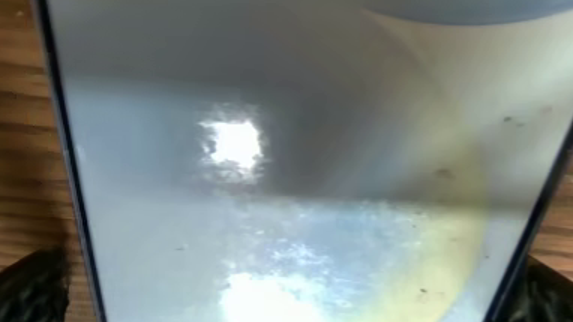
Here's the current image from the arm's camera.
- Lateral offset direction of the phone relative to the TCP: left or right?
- right
